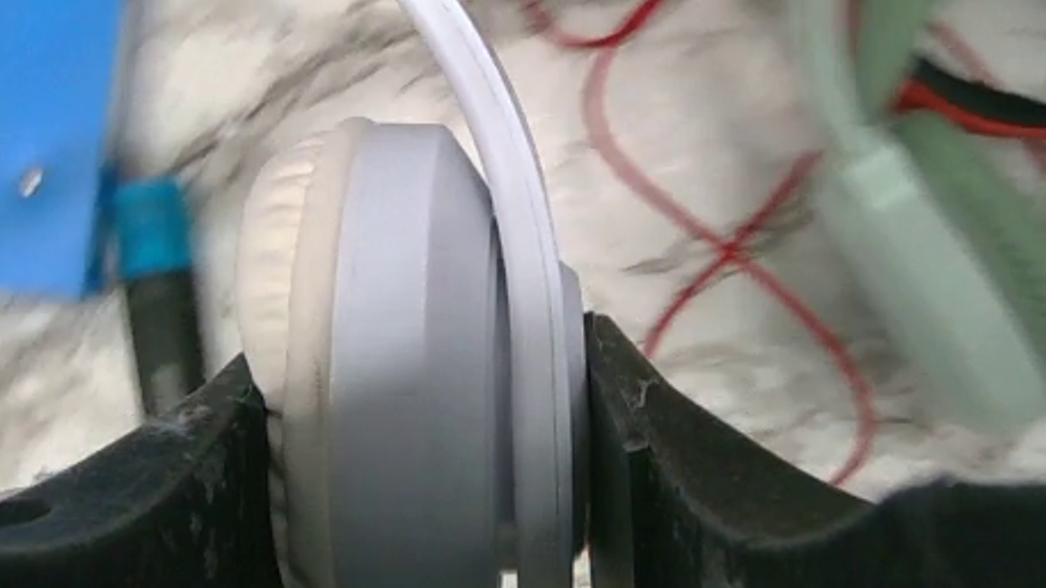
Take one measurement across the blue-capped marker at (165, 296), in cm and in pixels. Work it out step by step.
Real size: about 2.4 cm
Edges: (127, 300), (195, 293)
Size in the image = sqrt((195 - 127)^2 + (300 - 293)^2) = 68 px
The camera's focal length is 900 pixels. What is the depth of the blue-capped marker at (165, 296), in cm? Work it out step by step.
Depth = focal length * real size / size in the image = 900 * 2.4 / 68 = 31.8 cm
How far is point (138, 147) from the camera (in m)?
0.341
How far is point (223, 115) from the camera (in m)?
0.342
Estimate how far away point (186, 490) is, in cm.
7.9
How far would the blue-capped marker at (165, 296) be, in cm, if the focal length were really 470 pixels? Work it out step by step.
Depth = focal length * real size / size in the image = 470 * 2.4 / 68 = 16.6 cm
